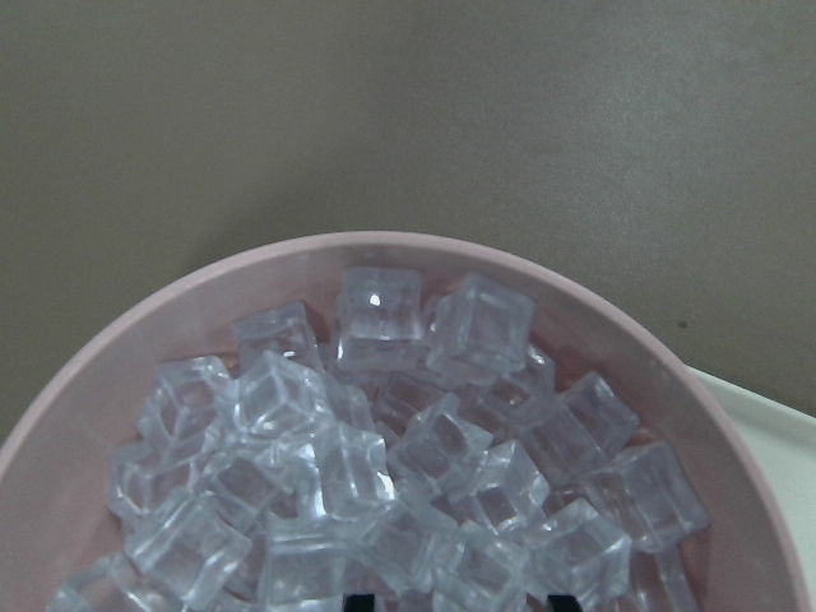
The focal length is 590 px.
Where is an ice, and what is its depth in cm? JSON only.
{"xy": [641, 490], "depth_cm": 16.2}
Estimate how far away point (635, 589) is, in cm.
16.5
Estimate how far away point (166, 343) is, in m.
0.160
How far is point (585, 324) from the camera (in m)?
0.151
